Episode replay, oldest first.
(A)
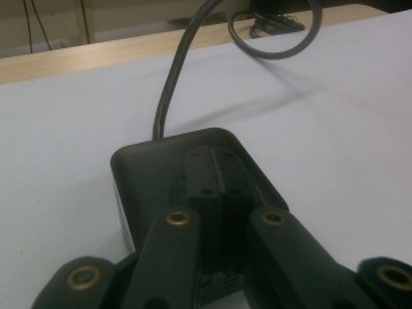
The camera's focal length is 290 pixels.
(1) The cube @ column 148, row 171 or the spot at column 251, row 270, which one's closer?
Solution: The spot at column 251, row 270 sits closer.
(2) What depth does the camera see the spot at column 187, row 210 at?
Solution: 0.075 m, roughly.
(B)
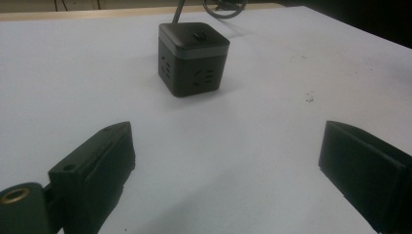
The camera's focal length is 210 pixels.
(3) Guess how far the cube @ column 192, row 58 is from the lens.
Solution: 0.199 m or so.
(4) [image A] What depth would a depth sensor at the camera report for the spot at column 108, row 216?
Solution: The spot at column 108, row 216 sits about 0.166 m away.
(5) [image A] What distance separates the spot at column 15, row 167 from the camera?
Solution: 0.183 m, roughly.
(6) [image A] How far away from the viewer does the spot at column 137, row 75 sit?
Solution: About 0.275 m.
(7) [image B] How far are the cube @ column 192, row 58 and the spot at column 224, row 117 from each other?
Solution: About 0.066 m apart.
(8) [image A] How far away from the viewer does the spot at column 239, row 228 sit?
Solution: Around 0.080 m.
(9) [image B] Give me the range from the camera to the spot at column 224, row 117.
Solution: Maybe 0.216 m.
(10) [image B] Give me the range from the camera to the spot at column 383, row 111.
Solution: It's roughly 0.276 m from the lens.
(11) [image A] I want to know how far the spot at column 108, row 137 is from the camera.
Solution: Depth: 0.211 m.
